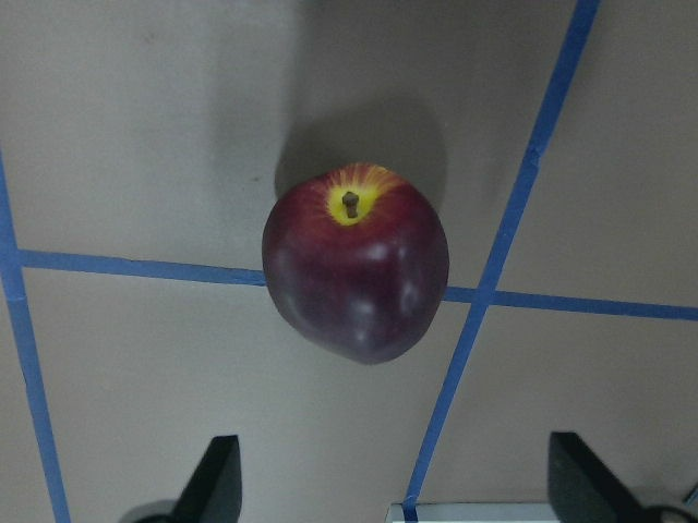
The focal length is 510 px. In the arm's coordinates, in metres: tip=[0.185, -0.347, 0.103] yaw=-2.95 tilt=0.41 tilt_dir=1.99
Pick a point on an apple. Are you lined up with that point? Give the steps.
Apple: at (354, 247)
Going straight down, the gripper lands at: (371, 352)
Offset right in the image ≈ -0.005 m
Offset up in the image ≈ 0.043 m
Image right, in the arm's axes = (cos(yaw), sin(yaw)) = (cos(-2.95), sin(-2.95)) = (-0.982, -0.190)
Image up, in the arm's axes = (-sin(yaw), cos(yaw)) = (0.190, -0.982)
Move = offset right × image right + offset up × image up = -0.005 × (-0.982, -0.190) + 0.043 × (0.190, -0.982) = (0.013, -0.041) m
Goal = tip + move = (0.185, -0.347) + (0.013, -0.041) = (0.198, -0.388) m
Distance to move = √(0.013² + (-0.041)²) = 0.043 m
Lined up (within 0.02 m)? 0.043 ≥ 0.02, so no
